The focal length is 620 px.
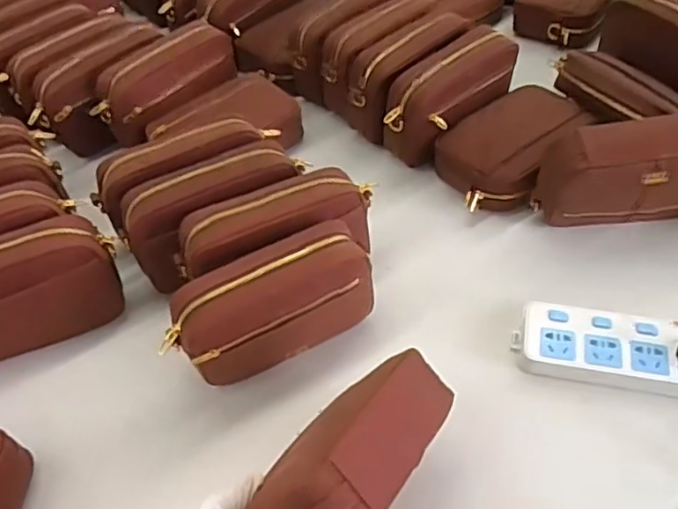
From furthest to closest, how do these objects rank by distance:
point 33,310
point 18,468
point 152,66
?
point 152,66
point 33,310
point 18,468

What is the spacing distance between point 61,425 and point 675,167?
65.4 centimetres

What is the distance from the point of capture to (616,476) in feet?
1.763

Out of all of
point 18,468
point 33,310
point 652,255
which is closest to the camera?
point 18,468

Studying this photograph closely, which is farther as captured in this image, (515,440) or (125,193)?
(125,193)

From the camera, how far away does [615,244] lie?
71.4 centimetres

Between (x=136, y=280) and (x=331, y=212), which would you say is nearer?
(x=331, y=212)

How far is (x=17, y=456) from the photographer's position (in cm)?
55.4

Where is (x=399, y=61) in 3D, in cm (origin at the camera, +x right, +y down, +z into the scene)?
(7.1, -22.9, 73.5)

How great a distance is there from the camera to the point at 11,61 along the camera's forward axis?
0.826 m

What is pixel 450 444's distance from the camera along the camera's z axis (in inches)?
22.15

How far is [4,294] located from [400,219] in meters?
0.428

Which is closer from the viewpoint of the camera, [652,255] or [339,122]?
[652,255]

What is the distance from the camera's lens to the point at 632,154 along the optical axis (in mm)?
616

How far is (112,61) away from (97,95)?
0.048m

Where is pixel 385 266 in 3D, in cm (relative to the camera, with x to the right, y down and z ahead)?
(5.2, 1.3, 69.7)

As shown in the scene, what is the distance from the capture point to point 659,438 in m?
0.547

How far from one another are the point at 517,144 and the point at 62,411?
554 millimetres

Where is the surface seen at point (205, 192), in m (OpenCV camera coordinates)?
(-0.136, -0.063, 0.634)

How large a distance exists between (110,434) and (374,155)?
0.463m

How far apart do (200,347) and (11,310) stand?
21.4 centimetres

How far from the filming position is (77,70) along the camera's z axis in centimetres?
78.3

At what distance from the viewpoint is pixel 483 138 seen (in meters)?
0.715
